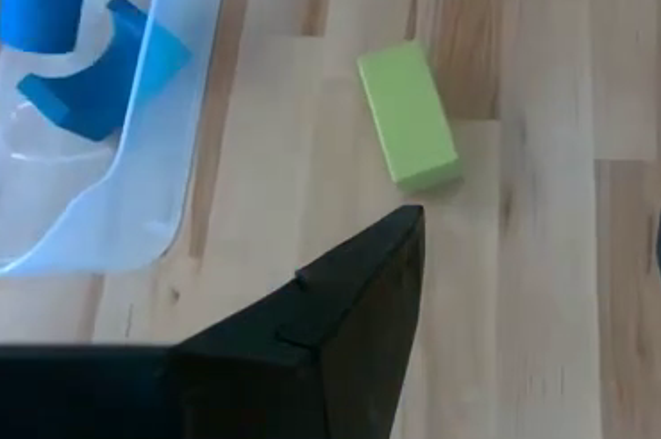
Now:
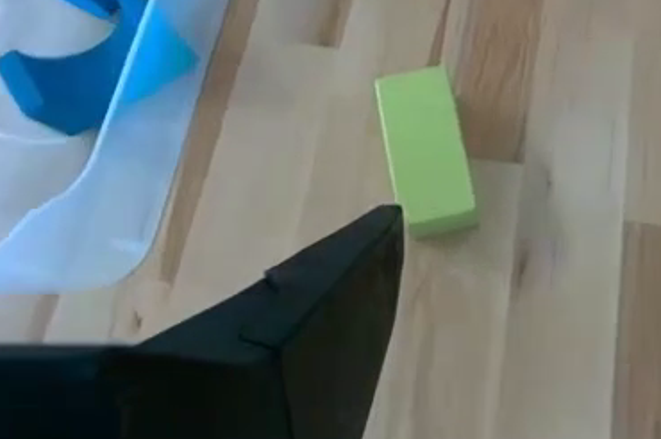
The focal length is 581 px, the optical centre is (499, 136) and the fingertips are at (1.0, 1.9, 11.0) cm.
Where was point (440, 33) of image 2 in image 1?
[412, 12]
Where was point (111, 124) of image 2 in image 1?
[131, 121]
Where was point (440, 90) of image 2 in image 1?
[417, 62]
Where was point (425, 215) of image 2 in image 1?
[412, 171]
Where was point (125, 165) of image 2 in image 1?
[146, 158]
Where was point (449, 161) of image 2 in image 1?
[431, 124]
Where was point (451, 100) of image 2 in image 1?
[427, 71]
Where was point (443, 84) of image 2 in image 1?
[420, 57]
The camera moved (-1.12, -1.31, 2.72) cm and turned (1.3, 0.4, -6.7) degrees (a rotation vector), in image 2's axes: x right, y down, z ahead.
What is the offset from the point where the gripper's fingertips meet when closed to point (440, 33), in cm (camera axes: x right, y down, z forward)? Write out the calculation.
Match in image 1: (412, 12)
Lens distortion: small
Without the rotation = (412, 12) rotated by (-1.3, -0.4, 6.7) degrees = (423, 16)
Shift in x = 423 - 440 = -17 px
Pixels from centre = 423 - 499 = -76 px
Depth = (focal length × move right - pixels from centre × move ahead) / shift = (581 × (-1.12) - (-76) × 2.72) / (-17) = (-650.72 - (-206.72)) / (-17) = -444 / (-17) = 26.1 cm
Right of the camera = (x - centre x) × depth / focal length = (440 - 499) × 26.1 / 581 = -2.7 cm
Down from the camera = (y - centre y) × depth / focal length = (33 - 136) × 26.1 / 581 = -4.6 cm
Offset = (right, down, depth) - fingertips = (-2.7, -4.6, 26.1) - (1.0, 1.9, 11.0) = (-3.7, -6.5, 15.1) cm
Between the fingers? no
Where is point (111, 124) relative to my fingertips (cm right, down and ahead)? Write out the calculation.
Match in image 1: (131, 121)
Lens distortion: small
Without the rotation = (131, 121) rotated by (-1.3, -0.4, 6.7) degrees = (129, 91)
Shift in y = 91 - 124 = -33 px
Pixels from centre = 91 - 136 = -45 px
Depth = (focal length × move down - pixels from centre × move ahead) / shift = (581 × (-1.31) - (-45) × 2.72) / (-33) = (-761.11 - (-122.4)) / (-33) = -638.71 / (-33) = 19.4 cm
Right of the camera = (x - centre x) × depth / focal length = (111 - 499) × 19.4 / 581 = -13.0 cm
Down from the camera = (y - centre y) × depth / focal length = (124 - 136) × 19.4 / 581 = -0.4 cm
Offset = (right, down, depth) - fingertips = (-13.0, -0.4, 19.4) - (1.0, 1.9, 11.0) = (-14.0, -2.3, 8.4) cm
Between the fingers? no
